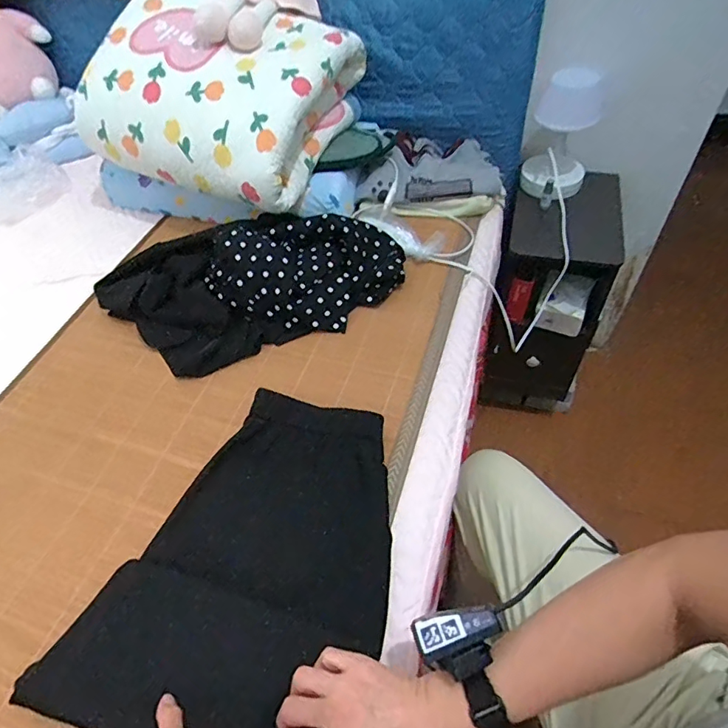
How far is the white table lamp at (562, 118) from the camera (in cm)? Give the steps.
Edges: (580, 66), (542, 209)
True size ≈ 28.3 cm
Apparent size = √((580 − 542)² + (209 − 66)²) = 148 px
Focal length ≈ 500 px
Distance = focal length × true size / apparent size = 500 × 28.3 / 148 = 95.6 cm
